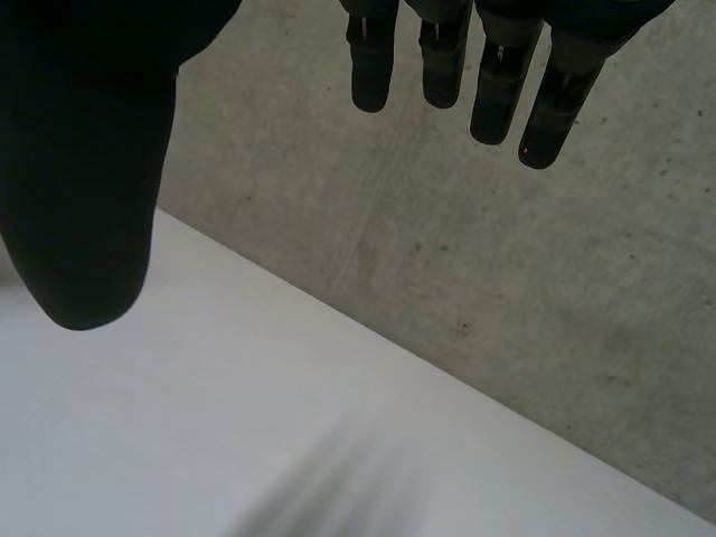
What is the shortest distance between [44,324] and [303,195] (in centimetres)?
42.9

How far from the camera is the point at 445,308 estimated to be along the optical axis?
2.159 ft

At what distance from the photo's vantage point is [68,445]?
281 mm

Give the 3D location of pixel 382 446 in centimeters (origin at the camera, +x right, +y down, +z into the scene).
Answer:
(2.6, 17.1, 41.4)

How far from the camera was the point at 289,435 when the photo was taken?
0.376 metres

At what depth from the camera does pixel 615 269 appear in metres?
0.569

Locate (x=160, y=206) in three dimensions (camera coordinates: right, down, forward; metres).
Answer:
(-0.373, -0.113, 0.846)

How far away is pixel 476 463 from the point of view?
0.454 meters

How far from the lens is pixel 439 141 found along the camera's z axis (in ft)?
2.097

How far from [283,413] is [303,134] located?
0.472m

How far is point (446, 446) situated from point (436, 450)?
0.019m

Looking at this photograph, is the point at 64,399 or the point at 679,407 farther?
the point at 679,407

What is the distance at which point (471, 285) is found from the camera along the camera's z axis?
0.641m

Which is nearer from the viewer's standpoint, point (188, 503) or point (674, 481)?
point (188, 503)

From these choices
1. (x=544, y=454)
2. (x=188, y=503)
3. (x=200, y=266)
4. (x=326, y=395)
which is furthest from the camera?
(x=200, y=266)

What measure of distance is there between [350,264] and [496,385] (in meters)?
0.284

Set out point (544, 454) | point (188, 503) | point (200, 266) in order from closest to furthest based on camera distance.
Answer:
point (188, 503)
point (544, 454)
point (200, 266)

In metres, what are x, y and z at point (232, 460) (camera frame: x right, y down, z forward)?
(-0.090, 0.145, 0.324)

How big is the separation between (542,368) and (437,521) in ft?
1.102

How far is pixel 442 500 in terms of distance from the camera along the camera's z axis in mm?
376

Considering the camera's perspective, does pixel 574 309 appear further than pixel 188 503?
Yes

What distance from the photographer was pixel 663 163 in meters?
0.539

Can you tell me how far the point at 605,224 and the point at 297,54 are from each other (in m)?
0.528
